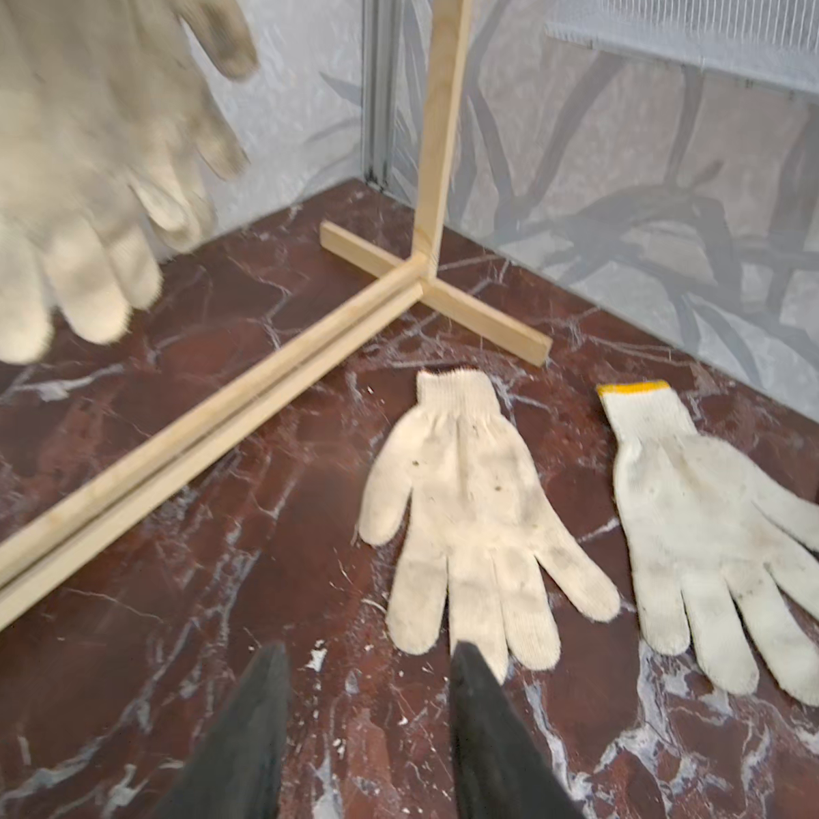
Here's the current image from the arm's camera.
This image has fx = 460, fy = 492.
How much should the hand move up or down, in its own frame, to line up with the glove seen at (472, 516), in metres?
0.113 metres down
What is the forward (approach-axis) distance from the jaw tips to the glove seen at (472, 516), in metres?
About 0.182 metres
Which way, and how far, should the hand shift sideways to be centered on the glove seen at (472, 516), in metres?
0.072 metres to the right
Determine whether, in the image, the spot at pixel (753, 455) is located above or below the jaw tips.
Above
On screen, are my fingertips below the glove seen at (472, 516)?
Yes
